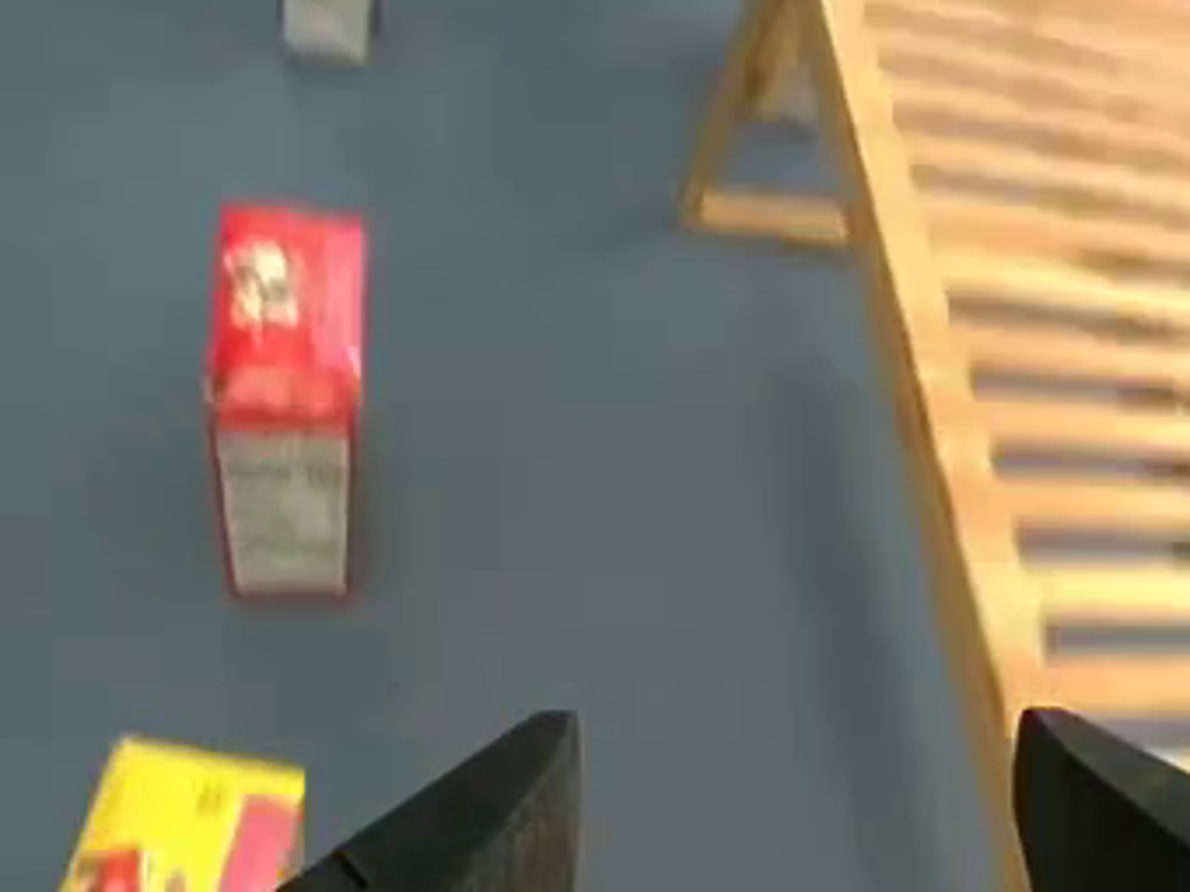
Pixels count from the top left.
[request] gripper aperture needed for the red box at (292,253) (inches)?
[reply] 1.5 in.
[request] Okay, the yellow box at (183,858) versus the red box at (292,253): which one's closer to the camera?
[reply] The yellow box.
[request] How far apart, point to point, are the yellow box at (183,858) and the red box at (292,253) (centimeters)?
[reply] 17.3 cm.
